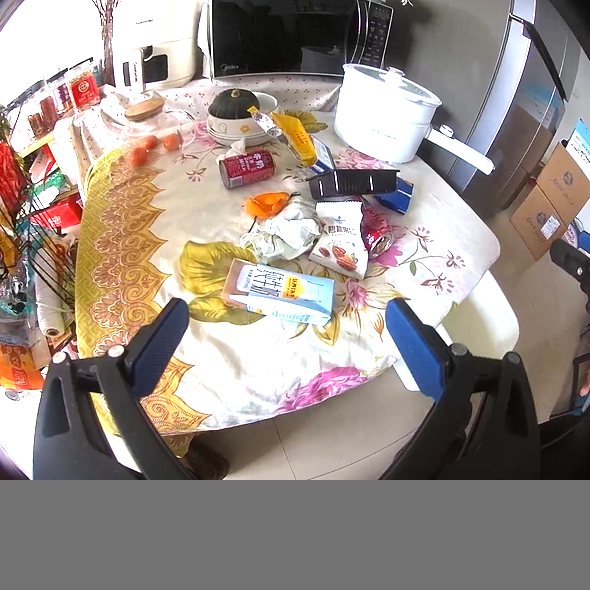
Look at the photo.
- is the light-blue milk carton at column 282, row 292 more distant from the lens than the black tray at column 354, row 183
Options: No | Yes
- No
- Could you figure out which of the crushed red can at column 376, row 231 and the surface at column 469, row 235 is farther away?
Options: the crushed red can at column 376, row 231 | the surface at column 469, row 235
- the surface at column 469, row 235
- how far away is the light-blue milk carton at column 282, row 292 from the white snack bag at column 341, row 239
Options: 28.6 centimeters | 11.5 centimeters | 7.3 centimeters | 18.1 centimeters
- 11.5 centimeters
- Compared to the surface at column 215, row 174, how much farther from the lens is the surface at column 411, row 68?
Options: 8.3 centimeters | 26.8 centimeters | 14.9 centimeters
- 14.9 centimeters
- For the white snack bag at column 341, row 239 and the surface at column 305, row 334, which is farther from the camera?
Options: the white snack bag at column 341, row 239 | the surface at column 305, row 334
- the white snack bag at column 341, row 239
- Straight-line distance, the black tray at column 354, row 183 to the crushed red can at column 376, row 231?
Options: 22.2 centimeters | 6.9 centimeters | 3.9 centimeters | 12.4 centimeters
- 6.9 centimeters
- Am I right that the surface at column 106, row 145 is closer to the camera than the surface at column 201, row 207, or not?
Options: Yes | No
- No
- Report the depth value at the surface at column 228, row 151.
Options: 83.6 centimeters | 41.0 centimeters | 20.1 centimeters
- 41.0 centimeters
